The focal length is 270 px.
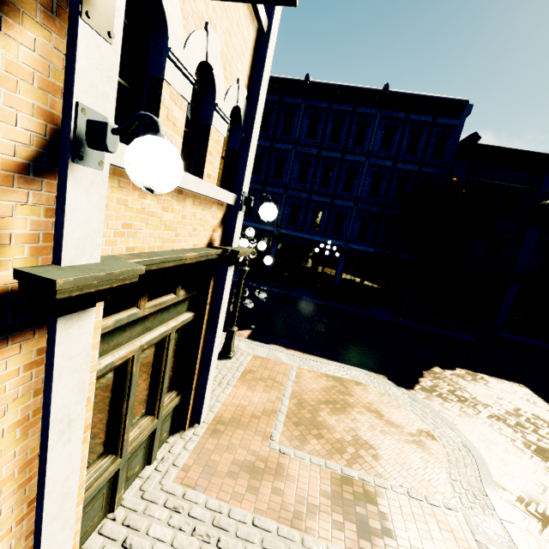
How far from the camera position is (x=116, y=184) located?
2.11 meters

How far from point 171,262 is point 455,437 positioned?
7710 mm

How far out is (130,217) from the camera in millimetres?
2342

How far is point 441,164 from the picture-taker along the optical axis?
17.6 m

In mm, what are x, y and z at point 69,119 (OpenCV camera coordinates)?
(-1123, -850, 1507)

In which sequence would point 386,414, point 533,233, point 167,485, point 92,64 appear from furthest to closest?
1. point 533,233
2. point 386,414
3. point 167,485
4. point 92,64

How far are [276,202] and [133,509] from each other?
18445mm

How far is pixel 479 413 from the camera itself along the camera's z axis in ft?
26.2

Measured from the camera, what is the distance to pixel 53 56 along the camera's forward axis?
141 centimetres

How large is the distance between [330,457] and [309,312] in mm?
9462

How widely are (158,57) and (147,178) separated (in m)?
1.58

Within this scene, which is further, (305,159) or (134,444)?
(305,159)

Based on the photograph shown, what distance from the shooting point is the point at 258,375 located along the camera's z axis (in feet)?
23.9

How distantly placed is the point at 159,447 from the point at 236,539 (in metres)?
1.78

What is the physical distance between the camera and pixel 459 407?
318 inches

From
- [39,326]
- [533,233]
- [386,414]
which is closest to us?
[39,326]

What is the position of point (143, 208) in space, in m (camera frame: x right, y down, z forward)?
(-1.18, -0.60, 2.47)

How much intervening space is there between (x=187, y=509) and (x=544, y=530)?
593 cm

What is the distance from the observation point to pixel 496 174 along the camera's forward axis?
16766 mm

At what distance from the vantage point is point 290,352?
8.97 m

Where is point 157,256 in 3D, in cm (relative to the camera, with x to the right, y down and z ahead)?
(-110, -17, 257)

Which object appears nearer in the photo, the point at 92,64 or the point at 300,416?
the point at 92,64

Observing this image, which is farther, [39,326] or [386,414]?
[386,414]
